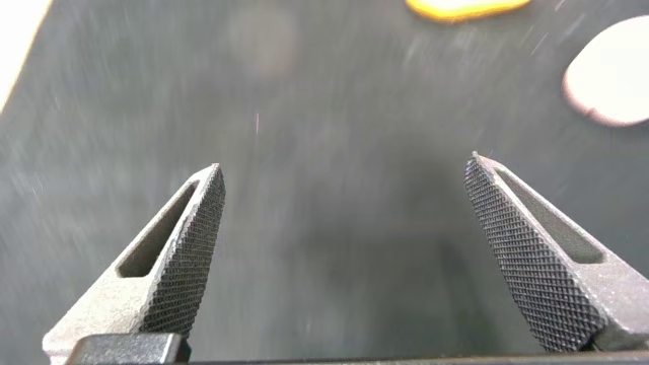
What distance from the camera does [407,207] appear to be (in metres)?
0.237

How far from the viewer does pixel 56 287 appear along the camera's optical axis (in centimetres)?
21.5

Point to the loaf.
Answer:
[466, 8]

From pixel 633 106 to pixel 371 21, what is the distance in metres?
0.223

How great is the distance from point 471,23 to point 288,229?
27.0 cm

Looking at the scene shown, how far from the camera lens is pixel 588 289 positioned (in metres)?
0.072

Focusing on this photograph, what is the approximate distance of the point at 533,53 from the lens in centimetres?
30.1

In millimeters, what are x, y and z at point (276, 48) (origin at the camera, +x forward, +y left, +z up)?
(310, 40, 126)

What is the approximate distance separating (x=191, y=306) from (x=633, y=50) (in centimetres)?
33.9

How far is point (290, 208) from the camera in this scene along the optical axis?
0.238 metres

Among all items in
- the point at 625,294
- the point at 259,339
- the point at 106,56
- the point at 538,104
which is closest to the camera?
the point at 625,294

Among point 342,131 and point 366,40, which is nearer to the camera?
point 342,131

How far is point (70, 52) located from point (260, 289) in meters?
0.296

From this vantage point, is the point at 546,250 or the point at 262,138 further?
the point at 262,138

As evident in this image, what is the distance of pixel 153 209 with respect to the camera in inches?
9.38

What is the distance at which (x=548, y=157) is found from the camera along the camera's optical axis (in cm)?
25.3

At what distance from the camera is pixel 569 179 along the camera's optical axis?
0.802ft

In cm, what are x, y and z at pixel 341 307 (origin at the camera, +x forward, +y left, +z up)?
(20.7, -1.5, -8.0)
